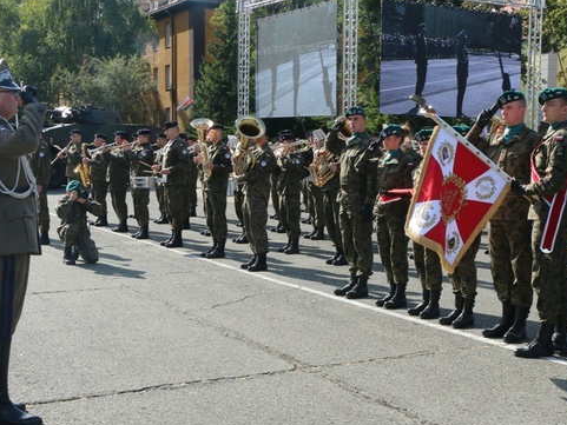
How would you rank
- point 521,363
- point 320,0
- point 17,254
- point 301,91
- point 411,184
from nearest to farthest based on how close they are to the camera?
point 17,254, point 521,363, point 411,184, point 301,91, point 320,0

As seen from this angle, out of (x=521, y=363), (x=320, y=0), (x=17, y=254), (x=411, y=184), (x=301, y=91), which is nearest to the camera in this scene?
(x=17, y=254)

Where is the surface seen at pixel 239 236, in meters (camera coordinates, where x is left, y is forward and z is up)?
(0.78, 14.83, -0.43)

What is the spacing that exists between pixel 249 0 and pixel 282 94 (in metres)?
3.02

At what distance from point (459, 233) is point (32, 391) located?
350cm

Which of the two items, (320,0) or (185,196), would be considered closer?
(185,196)

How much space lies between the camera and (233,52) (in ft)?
138

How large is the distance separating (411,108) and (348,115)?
1447cm

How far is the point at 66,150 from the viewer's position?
673 inches

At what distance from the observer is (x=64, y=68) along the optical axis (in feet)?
184

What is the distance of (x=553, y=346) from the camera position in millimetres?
6465

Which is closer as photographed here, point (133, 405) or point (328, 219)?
point (133, 405)

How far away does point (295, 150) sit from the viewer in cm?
1437

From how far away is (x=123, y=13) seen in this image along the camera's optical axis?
56668 mm

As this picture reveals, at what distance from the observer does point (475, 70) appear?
24.7 metres

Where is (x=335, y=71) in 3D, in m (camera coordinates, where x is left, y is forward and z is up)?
(-1.49, 23.59, 4.04)

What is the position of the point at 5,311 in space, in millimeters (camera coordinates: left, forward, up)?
(1606, 4820, -575)

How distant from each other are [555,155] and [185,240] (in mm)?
9108

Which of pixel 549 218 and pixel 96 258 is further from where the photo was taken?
pixel 96 258

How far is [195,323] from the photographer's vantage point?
298 inches

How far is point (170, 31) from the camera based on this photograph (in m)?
57.6

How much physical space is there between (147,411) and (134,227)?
453 inches

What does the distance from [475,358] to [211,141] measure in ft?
24.1
